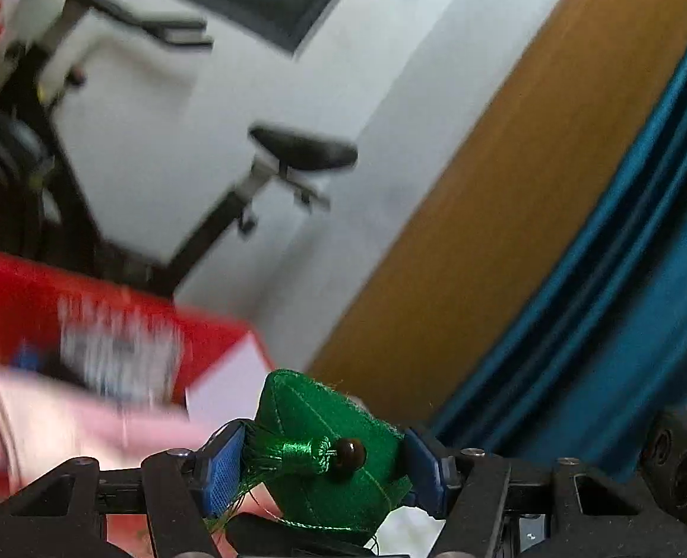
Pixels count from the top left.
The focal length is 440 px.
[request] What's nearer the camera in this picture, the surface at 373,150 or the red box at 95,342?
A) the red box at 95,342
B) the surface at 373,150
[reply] A) the red box at 95,342
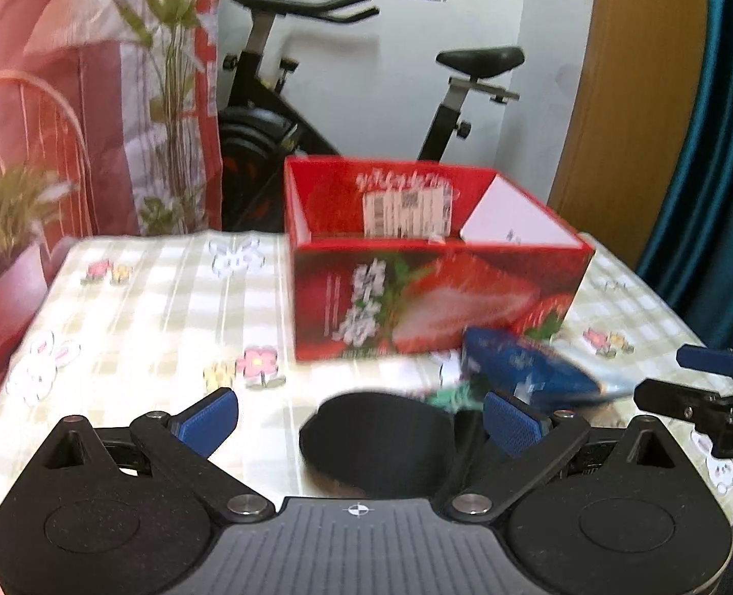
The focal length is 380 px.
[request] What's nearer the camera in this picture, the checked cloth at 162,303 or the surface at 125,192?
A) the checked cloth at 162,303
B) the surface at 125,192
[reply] A) the checked cloth at 162,303
